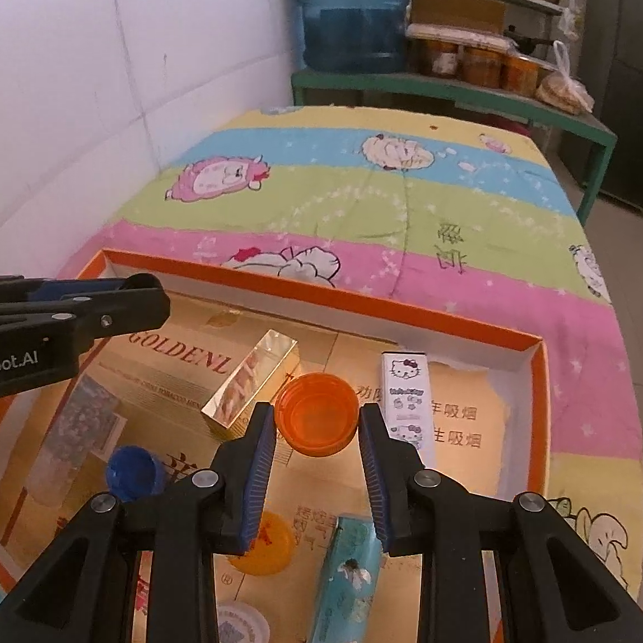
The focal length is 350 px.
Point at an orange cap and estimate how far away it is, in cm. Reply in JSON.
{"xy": [316, 422], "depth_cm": 12.2}
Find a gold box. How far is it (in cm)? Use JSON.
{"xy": [251, 385], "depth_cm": 16.0}
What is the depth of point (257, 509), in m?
0.081
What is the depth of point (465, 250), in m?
0.247
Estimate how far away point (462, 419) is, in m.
0.160
